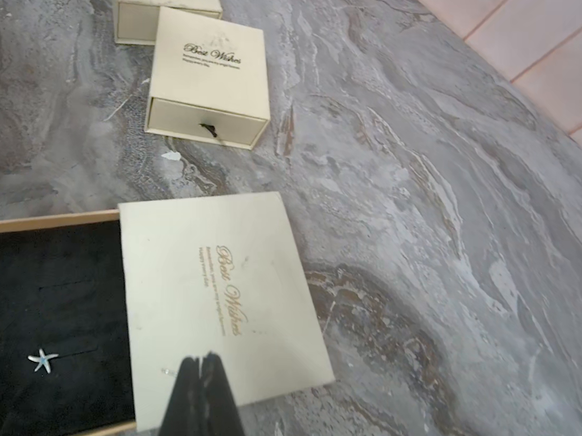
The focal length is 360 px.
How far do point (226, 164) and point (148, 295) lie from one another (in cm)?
11.2

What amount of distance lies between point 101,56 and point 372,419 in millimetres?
277

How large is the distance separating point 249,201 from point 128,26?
159 millimetres

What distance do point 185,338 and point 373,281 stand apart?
141 millimetres

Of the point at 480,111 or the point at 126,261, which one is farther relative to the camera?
the point at 480,111

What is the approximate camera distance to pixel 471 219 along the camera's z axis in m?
0.323

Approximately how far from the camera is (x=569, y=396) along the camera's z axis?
292 millimetres

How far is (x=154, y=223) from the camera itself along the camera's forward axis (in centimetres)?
16.7

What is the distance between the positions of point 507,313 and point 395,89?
18.9 centimetres

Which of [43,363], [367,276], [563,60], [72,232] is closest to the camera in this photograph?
[43,363]

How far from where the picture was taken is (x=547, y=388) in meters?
0.287

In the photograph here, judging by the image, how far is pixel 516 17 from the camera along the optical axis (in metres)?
0.436

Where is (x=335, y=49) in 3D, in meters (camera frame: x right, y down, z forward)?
(0.040, -0.150, 0.345)

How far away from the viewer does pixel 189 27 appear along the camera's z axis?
227 millimetres

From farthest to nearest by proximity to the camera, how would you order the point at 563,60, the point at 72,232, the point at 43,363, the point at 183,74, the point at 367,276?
the point at 563,60 → the point at 367,276 → the point at 183,74 → the point at 72,232 → the point at 43,363

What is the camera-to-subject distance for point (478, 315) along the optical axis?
287 millimetres

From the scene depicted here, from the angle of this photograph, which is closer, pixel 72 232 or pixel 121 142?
pixel 72 232

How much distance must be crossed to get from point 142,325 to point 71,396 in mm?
39

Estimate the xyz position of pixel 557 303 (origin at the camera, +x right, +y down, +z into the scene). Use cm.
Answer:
(18.6, 5.5, 32.4)

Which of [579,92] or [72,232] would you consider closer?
[72,232]

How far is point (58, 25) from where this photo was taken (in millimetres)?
221

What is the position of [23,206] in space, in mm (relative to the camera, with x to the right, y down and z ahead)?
(-149, -4, 170)

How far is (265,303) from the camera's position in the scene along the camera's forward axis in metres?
0.181
